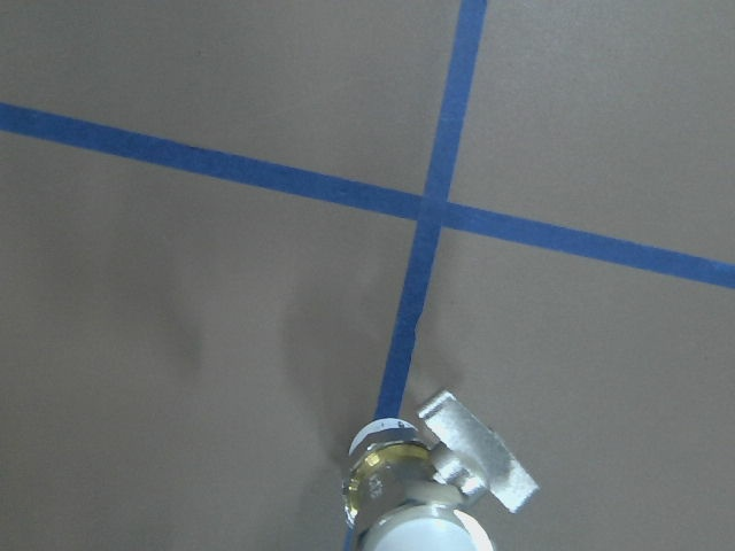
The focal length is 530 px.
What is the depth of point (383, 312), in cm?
21.4
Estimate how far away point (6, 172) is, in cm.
19.7
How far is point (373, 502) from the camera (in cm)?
16.4
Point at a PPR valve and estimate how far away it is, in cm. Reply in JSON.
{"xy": [411, 484], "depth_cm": 16.4}
